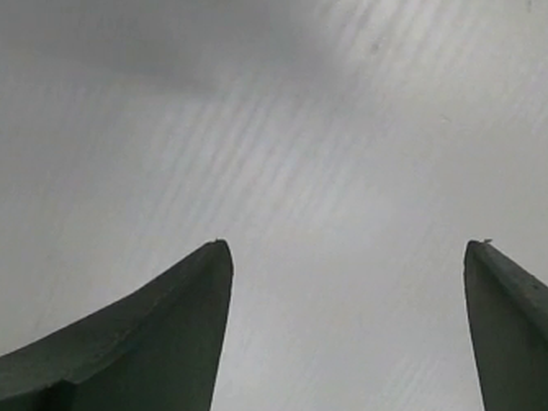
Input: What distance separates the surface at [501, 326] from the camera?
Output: It's roughly 112 millimetres from the lens.
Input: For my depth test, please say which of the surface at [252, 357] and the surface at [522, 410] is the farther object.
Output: The surface at [252, 357] is the more distant one.
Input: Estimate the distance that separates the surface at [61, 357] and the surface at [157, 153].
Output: They're about 114 millimetres apart.
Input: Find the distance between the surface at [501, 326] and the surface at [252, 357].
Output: They're about 142 millimetres apart.
